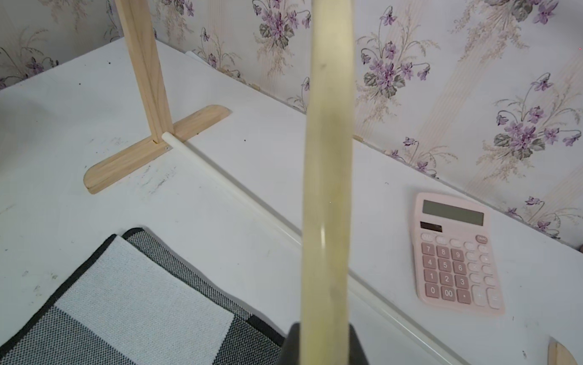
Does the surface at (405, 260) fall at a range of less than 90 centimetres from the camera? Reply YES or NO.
YES
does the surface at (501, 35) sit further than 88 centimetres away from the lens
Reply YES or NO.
NO
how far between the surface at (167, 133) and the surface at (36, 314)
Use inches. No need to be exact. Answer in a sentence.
The straight-line distance between the surface at (167, 133) and the surface at (36, 314) is 9 inches.
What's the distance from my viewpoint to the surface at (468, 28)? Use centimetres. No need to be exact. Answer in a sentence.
From where the picture was taken, the surface at (468, 28) is about 37 centimetres away.
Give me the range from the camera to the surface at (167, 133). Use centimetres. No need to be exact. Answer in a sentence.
The camera is separated from the surface at (167, 133) by 43 centimetres.
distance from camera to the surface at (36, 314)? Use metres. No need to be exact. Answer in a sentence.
The depth of the surface at (36, 314) is 0.29 metres.
